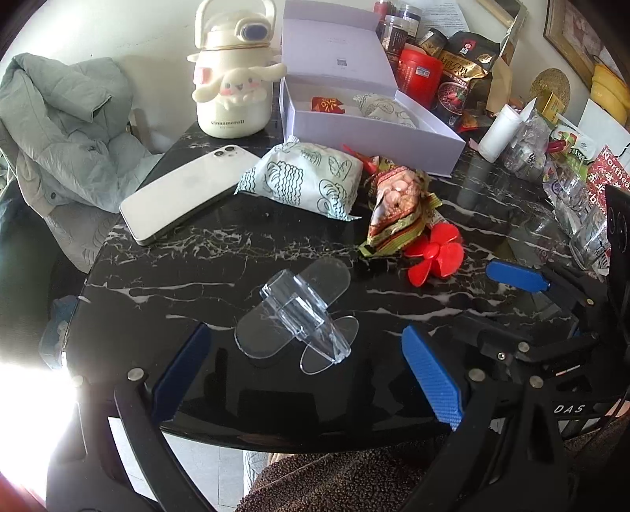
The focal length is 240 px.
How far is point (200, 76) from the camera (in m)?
0.19
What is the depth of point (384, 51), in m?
0.38
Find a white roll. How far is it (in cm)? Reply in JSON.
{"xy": [498, 134], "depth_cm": 32.8}
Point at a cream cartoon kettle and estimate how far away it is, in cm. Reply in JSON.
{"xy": [232, 79], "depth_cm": 18.7}
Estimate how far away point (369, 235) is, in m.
0.16
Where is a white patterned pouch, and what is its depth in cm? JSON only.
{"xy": [303, 177], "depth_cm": 17.1}
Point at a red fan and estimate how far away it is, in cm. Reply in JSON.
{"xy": [433, 256], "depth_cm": 15.4}
